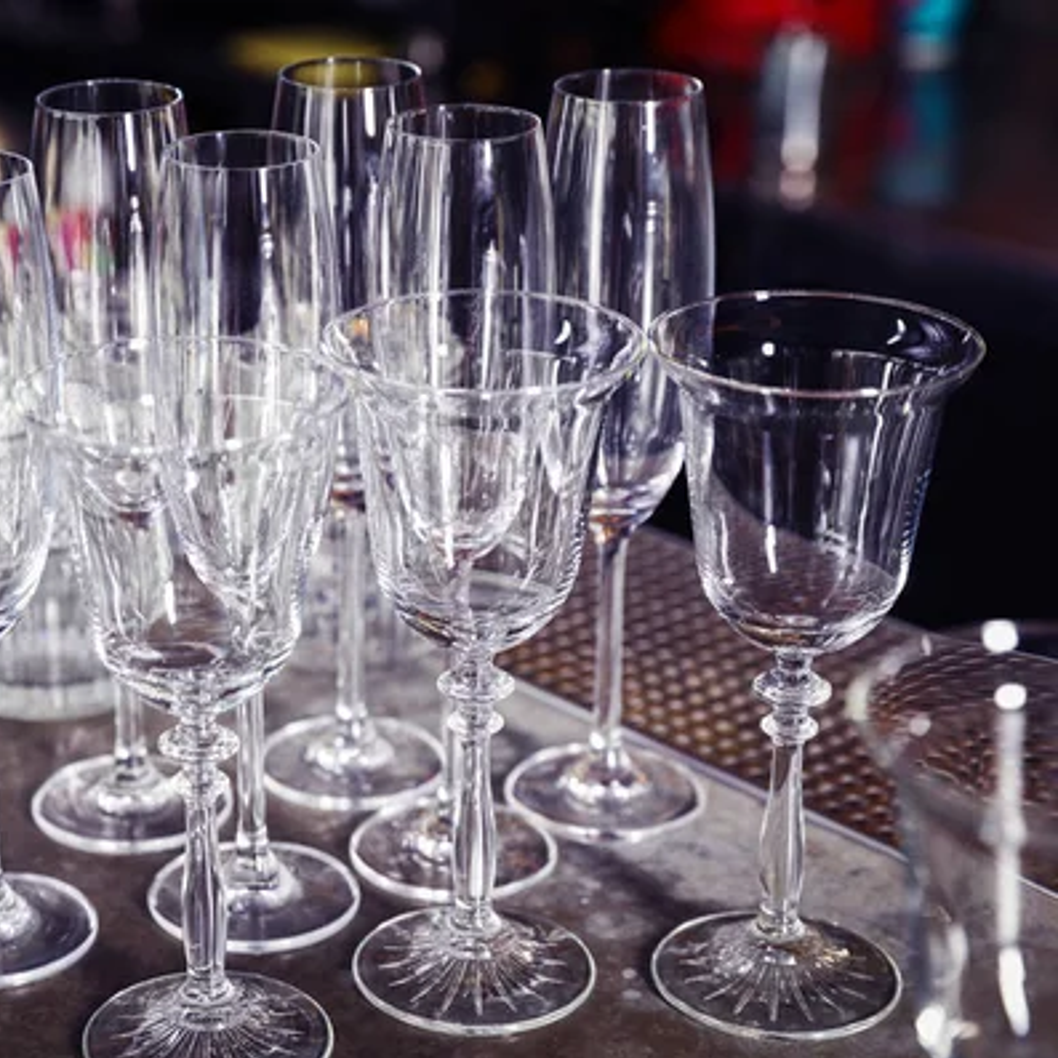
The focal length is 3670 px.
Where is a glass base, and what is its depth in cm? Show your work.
Pixel: (776, 979)
Opposite edges: (654, 966), (899, 992)
Size in pixels = sqrt((899 - 654)**2 + (992 - 966)**2) = 246 px
Real size ~ 6.2 cm
Depth = focal length * real size / size in pixels = 3670 * 6.2 / 246 = 92.5 cm
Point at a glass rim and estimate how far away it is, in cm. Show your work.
Pixel: (819, 297)
Opposite edges: (648, 337), (984, 350)
Size in pixels = sqrt((984 - 648)**2 + (350 - 337)**2) = 336 px
Real size ~ 8.2 cm
Depth = focal length * real size / size in pixels = 3670 * 8.2 / 336 = 89.6 cm
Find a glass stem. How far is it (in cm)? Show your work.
Pixel: (201, 851)
Opposite edges: (198, 710), (206, 1003)
Size in pixels = sqrt((206 - 198)**2 + (1003 - 710)**2) = 293 px
Real size ~ 7.2 cm
Depth = focal length * real size / size in pixels = 3670 * 7.2 / 293 = 90.2 cm
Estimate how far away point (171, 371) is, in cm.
88.5
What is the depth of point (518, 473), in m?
0.882
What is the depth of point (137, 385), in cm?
92.5
